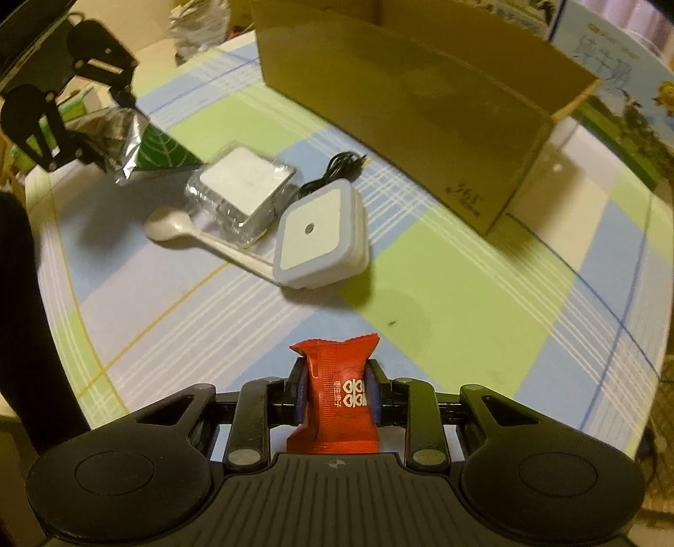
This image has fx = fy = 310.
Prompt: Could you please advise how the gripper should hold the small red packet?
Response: Gently, without crushing it

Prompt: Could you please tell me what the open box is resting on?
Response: The open box is on the table with the checked cloth.

Prompt: Estimate the camera's range to the white spoon at <181, 229>. Measure in cm.
Response: The z-distance from the camera to the white spoon at <181, 229> is 22.3 centimetres.

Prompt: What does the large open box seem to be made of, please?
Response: It seems to be made of cardboard.

